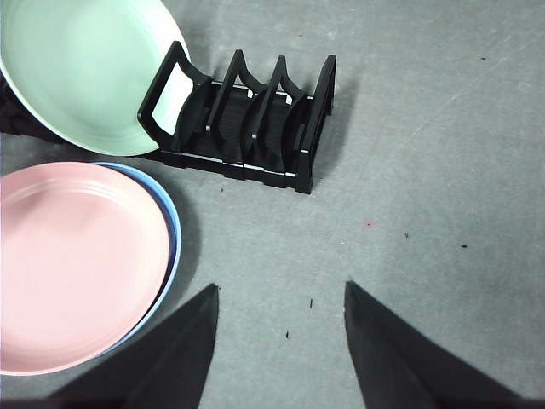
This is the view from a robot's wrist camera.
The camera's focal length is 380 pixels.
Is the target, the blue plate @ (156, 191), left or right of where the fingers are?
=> Left.
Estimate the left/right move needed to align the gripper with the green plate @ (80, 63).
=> 0.199 m to the left.
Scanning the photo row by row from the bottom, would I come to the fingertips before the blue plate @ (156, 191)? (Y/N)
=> Y.
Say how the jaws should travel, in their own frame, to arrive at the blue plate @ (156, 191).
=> 0.124 m to the left; 0.056 m down; 0.260 m forward.
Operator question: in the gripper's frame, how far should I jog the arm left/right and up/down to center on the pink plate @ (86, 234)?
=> 0.198 m to the left; 0.101 m down.
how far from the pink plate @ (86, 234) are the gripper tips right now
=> 0.338 m.
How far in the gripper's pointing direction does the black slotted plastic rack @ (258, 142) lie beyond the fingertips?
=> 0.247 m.
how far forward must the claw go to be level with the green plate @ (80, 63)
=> 0.308 m.
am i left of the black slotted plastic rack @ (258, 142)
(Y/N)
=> N.
